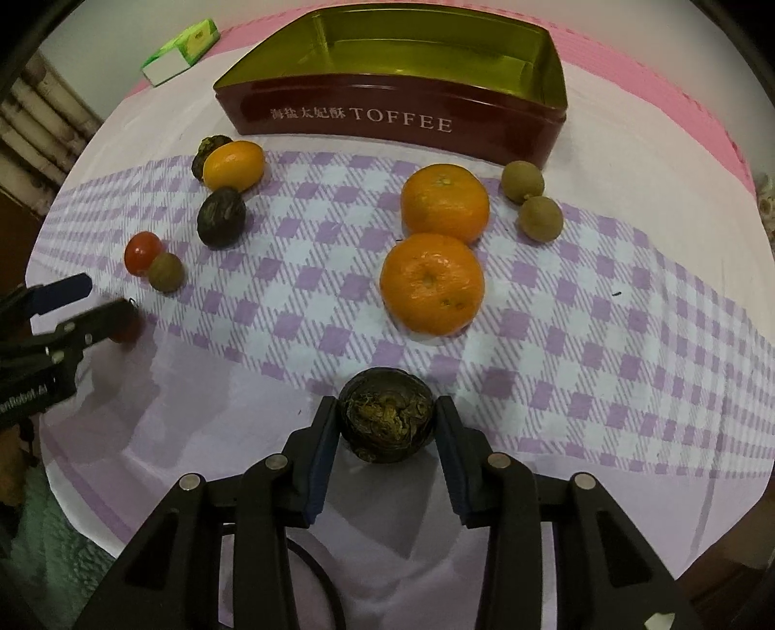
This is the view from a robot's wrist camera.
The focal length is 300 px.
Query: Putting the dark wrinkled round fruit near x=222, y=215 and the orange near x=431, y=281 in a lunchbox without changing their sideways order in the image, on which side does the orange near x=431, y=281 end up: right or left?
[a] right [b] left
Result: a
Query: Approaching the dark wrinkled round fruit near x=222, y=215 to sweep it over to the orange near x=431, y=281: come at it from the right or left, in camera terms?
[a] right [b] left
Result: b
